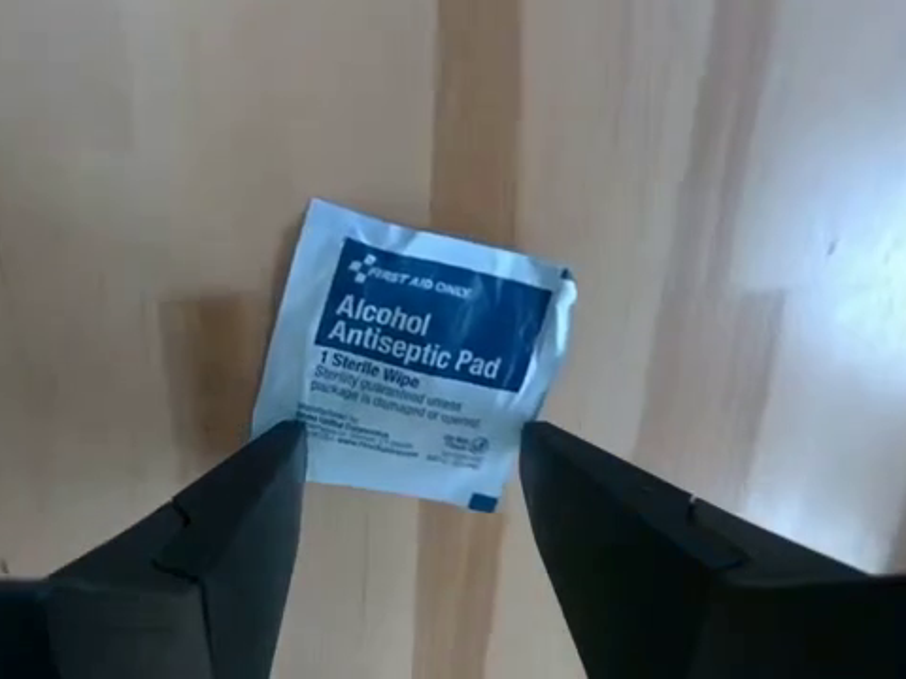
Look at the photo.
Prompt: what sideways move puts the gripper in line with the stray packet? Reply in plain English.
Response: About 0.1 centimeters to the left.

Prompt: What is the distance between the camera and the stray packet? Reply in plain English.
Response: Maybe 10.2 centimeters.

